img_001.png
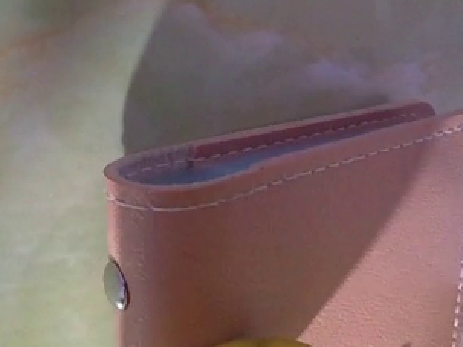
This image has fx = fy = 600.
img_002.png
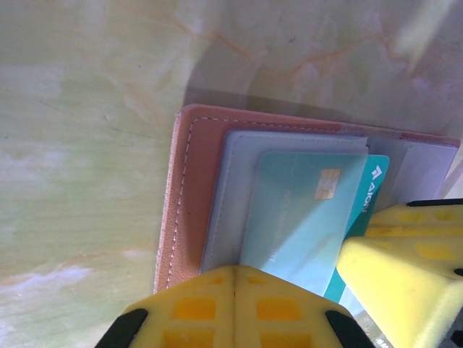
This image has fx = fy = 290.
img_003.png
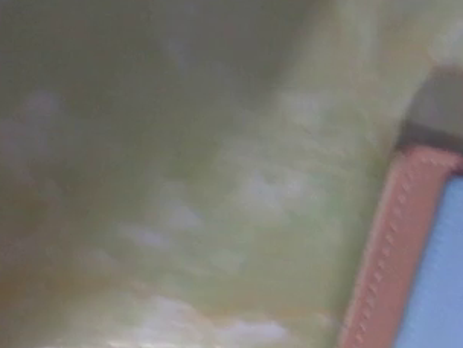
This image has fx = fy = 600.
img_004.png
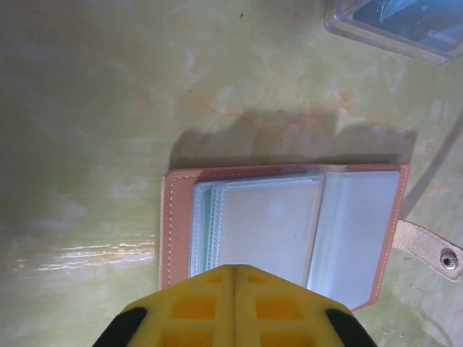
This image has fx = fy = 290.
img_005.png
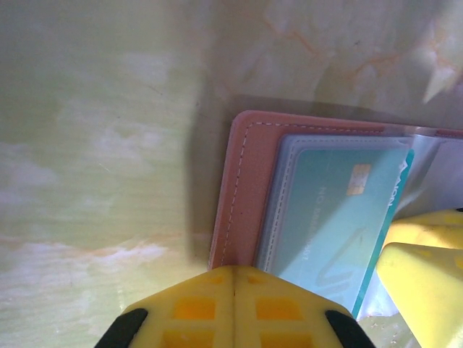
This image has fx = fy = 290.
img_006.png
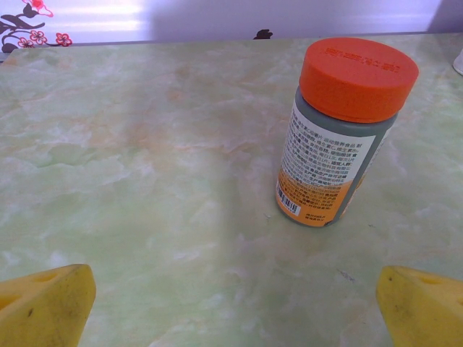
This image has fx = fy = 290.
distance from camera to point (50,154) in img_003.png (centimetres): 10.2
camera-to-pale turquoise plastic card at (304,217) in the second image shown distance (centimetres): 9.8
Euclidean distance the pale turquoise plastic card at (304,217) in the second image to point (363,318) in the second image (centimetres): 13.6
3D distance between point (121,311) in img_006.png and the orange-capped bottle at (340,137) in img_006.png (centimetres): 14.8
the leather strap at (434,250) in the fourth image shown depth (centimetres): 18.0
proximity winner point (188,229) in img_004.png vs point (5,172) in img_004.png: point (5,172) in img_004.png
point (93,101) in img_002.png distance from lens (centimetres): 6.2
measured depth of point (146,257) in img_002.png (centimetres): 8.4
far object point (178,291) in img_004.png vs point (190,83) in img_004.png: point (190,83) in img_004.png
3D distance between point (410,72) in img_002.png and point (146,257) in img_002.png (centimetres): 12.4
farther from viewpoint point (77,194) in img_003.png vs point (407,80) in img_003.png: point (407,80) in img_003.png
